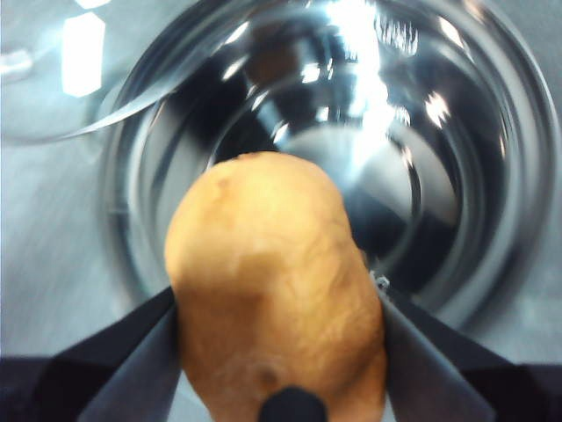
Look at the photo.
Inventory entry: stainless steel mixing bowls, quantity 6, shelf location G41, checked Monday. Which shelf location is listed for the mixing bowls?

The mixing bowls are listed at shelf location G41.

Which object lies further away from the lens, the potato @ x=277, y=291 or the pot @ x=465, y=176?

The pot.

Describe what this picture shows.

A gripper with dark jaws has a lumpy orange-brown item that looks like a potato between them, in front of a shiny metal bowl or pot on a grey surface.

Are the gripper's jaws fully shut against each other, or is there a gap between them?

There is a gap between the jaws, with an object in it.

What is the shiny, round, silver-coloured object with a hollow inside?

It is a metal bowl or pot.

